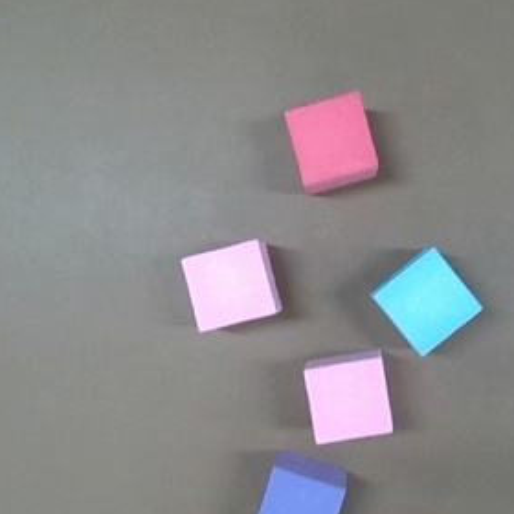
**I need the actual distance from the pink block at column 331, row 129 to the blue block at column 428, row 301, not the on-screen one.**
About 15.2 centimetres, straight-line.

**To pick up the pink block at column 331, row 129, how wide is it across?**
Close to 5.7 centimetres.

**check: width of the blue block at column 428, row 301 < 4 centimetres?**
no

